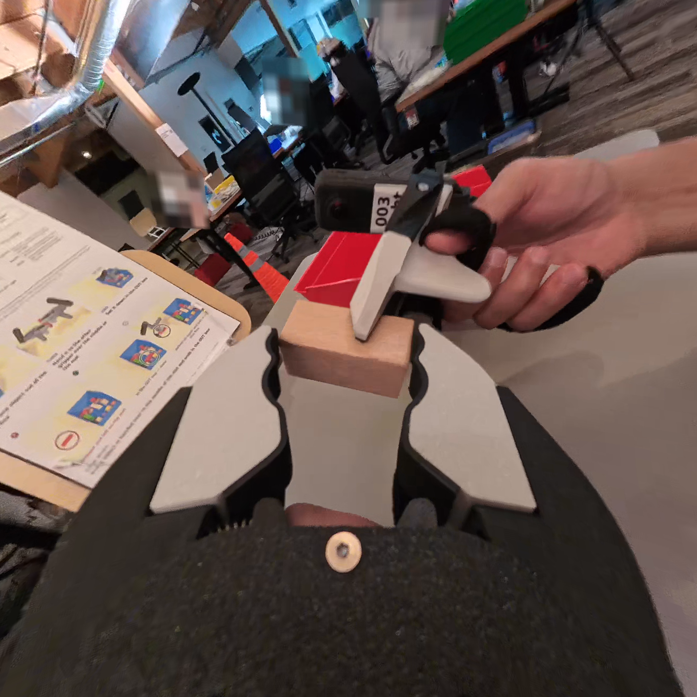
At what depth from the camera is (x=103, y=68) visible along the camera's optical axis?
3.932 meters

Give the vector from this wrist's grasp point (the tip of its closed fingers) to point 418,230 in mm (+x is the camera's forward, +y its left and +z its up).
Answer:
(1, -36, 49)

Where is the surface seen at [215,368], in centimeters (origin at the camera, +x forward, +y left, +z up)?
(9.7, 4.4, -0.7)

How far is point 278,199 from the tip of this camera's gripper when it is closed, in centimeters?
311.0

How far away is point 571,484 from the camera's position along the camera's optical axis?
6.3 centimetres

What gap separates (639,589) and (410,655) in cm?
4.1

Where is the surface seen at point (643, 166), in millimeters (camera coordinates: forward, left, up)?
(173, -175, 108)

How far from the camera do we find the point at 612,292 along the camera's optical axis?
1.028 ft

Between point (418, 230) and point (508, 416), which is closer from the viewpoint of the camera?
point (508, 416)

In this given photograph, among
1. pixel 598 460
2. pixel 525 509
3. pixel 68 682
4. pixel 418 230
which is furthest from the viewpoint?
pixel 598 460

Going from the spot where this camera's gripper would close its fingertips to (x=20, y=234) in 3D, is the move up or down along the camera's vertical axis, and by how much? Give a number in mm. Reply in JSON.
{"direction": "up", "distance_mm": 155}

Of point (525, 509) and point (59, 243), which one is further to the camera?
point (59, 243)

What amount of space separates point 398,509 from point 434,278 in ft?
0.823

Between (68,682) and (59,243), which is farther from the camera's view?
(59,243)

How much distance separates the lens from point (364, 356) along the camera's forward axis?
0.386 feet

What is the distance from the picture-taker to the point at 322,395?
46.6cm

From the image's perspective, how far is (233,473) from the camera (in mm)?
65

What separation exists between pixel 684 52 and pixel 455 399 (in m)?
2.902

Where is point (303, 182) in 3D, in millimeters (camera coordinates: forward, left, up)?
(4051, 626, 2306)

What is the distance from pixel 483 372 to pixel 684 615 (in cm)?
22.6

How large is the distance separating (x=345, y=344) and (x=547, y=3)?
1.698 metres

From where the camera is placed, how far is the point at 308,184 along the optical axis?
3776 mm

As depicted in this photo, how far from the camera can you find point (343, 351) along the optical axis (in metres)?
0.119

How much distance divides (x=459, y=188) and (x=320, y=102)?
12.473 feet

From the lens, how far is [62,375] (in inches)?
14.81

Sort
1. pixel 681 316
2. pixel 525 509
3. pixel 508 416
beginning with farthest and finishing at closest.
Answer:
pixel 681 316
pixel 508 416
pixel 525 509

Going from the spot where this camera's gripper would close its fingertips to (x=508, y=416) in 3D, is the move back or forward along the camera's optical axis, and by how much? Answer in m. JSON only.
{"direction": "back", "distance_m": 0.064}
